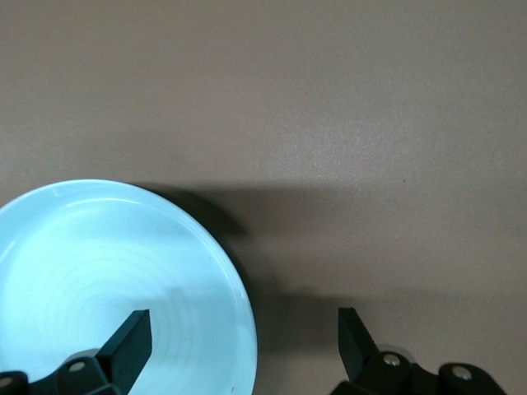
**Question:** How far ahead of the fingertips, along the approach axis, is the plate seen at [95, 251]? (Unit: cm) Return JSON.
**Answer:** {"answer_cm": 3.3}

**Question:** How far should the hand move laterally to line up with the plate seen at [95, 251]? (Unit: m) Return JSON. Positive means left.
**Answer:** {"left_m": 0.092}

